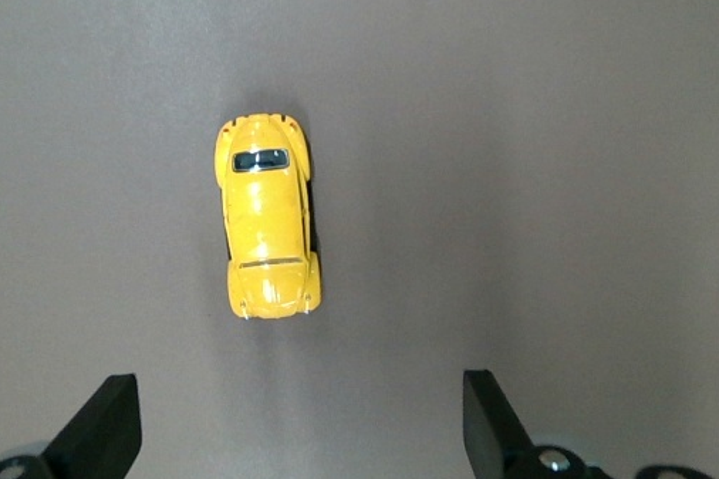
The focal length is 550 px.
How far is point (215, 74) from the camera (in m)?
0.282
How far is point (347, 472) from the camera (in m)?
0.327
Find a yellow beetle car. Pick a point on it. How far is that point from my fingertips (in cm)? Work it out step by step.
Where the fingertips would meet: at (303, 380), depth ~ 16.4 cm
Yellow beetle car: at (262, 167), depth ~ 26.2 cm
Ahead = object depth - fingertip depth = 26.2 - 16.4 = 9.8 cm
Right of the fingertips ~ -2.6 cm
Down from the fingertips ~ -6.6 cm
Distance = sqrt(ahead**2 + right**2 + down**2) = sqrt(9.8**2 + (-2.6)**2 + (-6.6)**2) = 12.1 cm
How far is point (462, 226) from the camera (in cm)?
30.7
